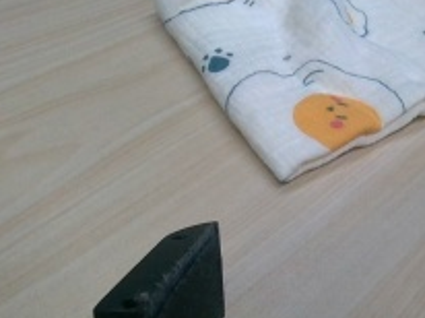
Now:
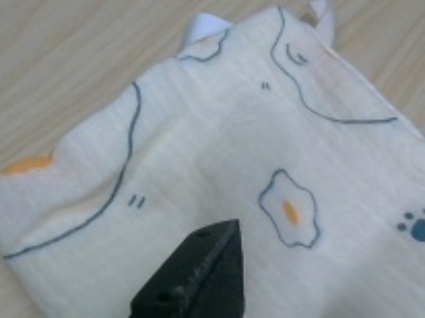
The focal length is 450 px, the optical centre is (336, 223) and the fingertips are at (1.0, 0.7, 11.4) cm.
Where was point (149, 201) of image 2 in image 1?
[257, 3]
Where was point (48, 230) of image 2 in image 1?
[196, 2]
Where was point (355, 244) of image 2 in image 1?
[393, 38]
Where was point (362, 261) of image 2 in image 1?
[397, 45]
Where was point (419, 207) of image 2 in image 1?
out of view
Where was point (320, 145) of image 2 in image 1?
out of view
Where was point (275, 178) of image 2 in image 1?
out of view
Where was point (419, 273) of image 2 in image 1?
out of view
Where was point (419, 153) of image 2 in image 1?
out of view
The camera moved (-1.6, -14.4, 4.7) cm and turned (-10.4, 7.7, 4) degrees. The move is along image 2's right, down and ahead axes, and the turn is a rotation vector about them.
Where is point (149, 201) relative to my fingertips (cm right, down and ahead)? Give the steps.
Match in image 1: (257, 3)
Lens distortion: small
Corrected for the turn = (257, 3) rotated by (10.4, -7.7, -4) degrees = (158, -111)
Parallax in y = -111 - 201 = -312 px
Pixels from centre = -111 - 223 = -334 px
Depth = (focal length * move down - pixels from centre * move ahead) / parallax = (450 * (-14.4) - (-334) * 4.7) / (-312) = (-6480 - (-1569.8)) / (-312) = -4910.2 / (-312) = 15.7 cm
Right of the camera = (x - centre x) * depth / focal length = (149 - 336) * 15.7 / 450 = -6.5 cm
Down from the camera = (y - centre y) * depth / focal length = (201 - 223) * 15.7 / 450 = -0.8 cm
Offset = (right, down, depth) - fingertips = (-6.5, -0.8, 15.7) - (1.0, 0.7, 11.4) = (-7.5, -1.5, 4.3) cm
Between the fingers? no
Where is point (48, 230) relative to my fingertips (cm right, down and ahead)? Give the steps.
Match in image 1: (196, 2)
Lens distortion: small
Corrected for the turn = (196, 2) rotated by (10.4, -7.7, -4) degrees = (83, -114)
Parallax in y = -114 - 230 = -344 px
Pixels from centre = -114 - 223 = -337 px
Depth = (focal length * move down - pixels from centre * move ahead) / parallax = (450 * (-14.4) - (-337) * 4.7) / (-344) = (-6480 - (-1583.9)) / (-344) = -4896.1 / (-344) = 14.2 cm
Right of the camera = (x - centre x) * depth / focal length = (48 - 336) * 14.2 / 450 = -9.1 cm
Down from the camera = (y - centre y) * depth / focal length = (230 - 223) * 14.2 / 450 = 0.2 cm
Offset = (right, down, depth) - fingertips = (-9.1, 0.2, 14.2) - (1.0, 0.7, 11.4) = (-10.1, -0.5, 2.8) cm
Between the fingers? no
